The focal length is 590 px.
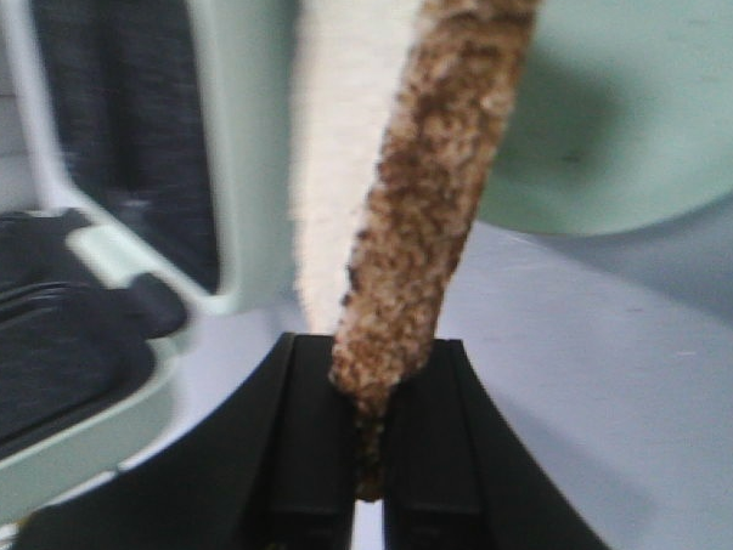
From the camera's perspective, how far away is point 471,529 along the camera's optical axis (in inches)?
2.92

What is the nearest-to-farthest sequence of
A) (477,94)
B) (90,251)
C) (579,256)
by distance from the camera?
(477,94)
(579,256)
(90,251)

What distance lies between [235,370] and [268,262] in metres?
0.181

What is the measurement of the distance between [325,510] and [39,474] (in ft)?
0.634

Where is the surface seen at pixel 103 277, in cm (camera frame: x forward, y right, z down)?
(31.3, -13.6, 0.1)

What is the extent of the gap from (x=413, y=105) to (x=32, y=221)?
14.33 inches

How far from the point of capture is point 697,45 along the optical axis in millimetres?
143

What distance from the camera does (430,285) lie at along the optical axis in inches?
3.44

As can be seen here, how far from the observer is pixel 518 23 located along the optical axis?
2.87 inches

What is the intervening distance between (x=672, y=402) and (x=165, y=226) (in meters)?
0.230

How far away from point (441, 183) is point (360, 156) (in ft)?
0.237

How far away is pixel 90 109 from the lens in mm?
331

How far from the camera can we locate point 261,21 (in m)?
0.219

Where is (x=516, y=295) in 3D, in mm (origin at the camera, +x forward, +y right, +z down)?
(214, 54, 7)

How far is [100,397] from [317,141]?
141 millimetres

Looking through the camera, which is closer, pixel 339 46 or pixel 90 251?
pixel 339 46

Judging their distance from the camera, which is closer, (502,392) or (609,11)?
(609,11)

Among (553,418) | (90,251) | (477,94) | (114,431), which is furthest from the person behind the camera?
(90,251)

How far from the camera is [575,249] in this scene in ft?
0.629

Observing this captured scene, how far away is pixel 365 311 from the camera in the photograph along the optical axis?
90 millimetres

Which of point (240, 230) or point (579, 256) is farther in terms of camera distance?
point (240, 230)

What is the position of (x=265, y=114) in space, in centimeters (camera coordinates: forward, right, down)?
(23.3, -4.0, -6.3)

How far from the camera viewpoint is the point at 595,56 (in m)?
0.163
